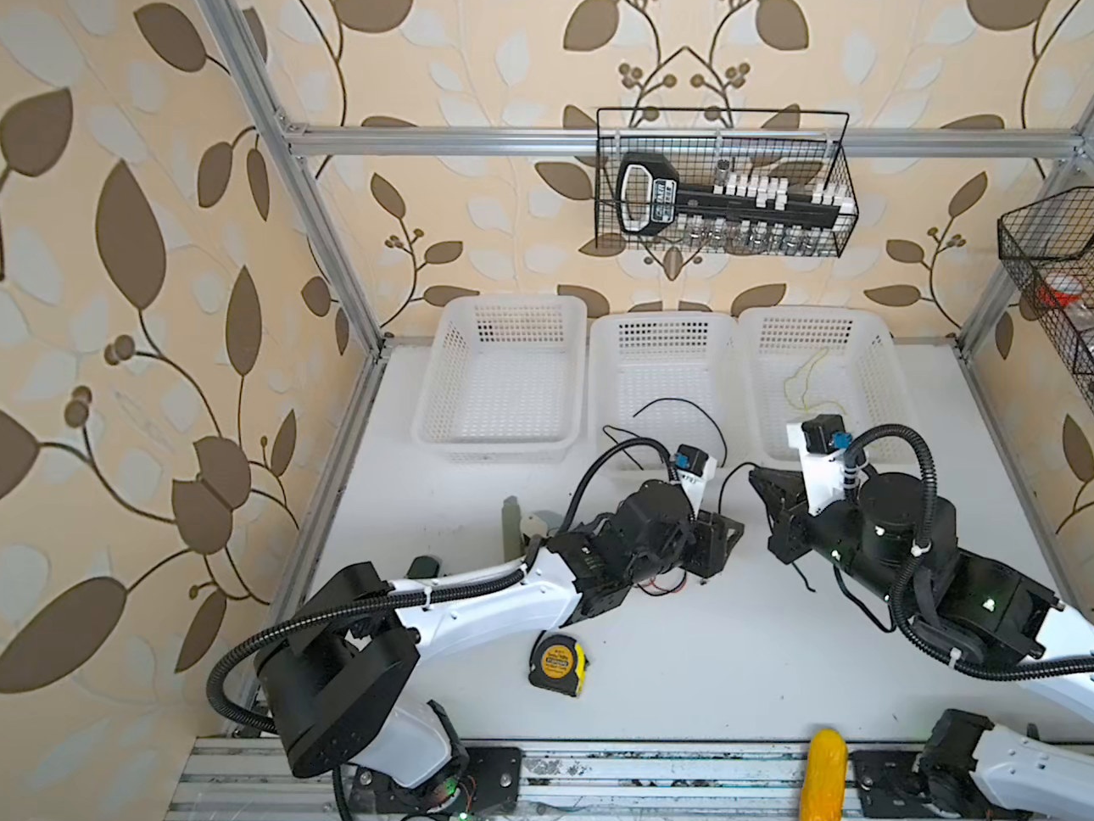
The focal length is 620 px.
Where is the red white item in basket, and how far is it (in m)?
(1063, 290), 0.815 m
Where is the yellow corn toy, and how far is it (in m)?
(825, 765), 0.734 m
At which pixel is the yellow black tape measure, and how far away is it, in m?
(559, 664), 0.813 m
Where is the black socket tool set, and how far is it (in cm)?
(651, 198), 85.6 cm
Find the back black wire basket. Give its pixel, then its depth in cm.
(669, 181), 83.4 cm
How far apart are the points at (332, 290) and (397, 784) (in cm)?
83.8
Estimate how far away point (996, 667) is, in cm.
48.3
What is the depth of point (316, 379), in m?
1.07
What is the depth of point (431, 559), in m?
0.93
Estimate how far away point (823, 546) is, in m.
0.58
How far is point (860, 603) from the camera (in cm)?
60.7
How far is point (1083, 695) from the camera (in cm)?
45.1
